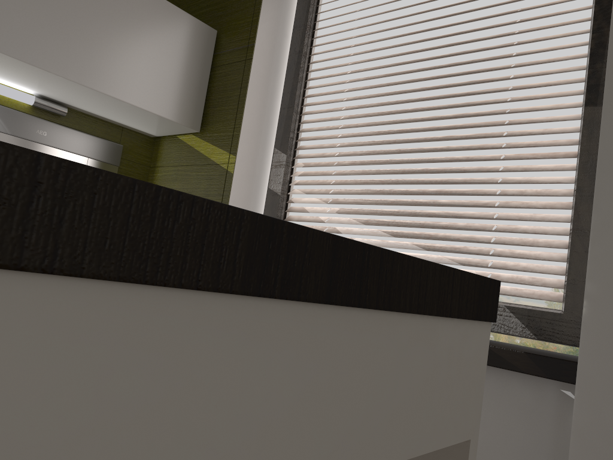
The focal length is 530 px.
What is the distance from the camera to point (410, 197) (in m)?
10.9

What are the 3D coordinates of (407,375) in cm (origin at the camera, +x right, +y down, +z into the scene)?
(10, 14, 51)

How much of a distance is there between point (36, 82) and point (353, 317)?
69.9 inches

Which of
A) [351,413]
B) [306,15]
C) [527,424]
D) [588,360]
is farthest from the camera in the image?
[306,15]

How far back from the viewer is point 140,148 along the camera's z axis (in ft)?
7.60

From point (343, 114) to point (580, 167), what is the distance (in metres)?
9.65

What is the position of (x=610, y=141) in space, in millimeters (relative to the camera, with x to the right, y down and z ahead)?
(625, -182, 1093)

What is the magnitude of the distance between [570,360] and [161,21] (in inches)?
68.9

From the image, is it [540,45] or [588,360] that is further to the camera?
[540,45]

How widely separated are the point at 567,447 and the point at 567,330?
296mm

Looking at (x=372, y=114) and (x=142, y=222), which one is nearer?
(x=142, y=222)

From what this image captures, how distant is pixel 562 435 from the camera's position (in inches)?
45.5

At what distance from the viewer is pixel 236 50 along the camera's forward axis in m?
2.11

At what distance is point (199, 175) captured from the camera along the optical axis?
2121mm

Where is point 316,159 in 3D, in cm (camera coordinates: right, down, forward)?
(20, -142, 1061)

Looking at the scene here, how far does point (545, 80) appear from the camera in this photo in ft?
38.4

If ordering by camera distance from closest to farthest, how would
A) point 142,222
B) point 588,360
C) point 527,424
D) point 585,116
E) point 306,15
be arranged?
point 142,222, point 588,360, point 527,424, point 585,116, point 306,15

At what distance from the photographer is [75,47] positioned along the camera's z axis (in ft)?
5.71

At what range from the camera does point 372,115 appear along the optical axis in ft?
6.13

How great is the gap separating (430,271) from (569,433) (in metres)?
0.86

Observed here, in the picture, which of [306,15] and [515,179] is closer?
[515,179]

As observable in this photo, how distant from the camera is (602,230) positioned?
107 centimetres

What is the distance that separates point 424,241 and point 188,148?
920 centimetres
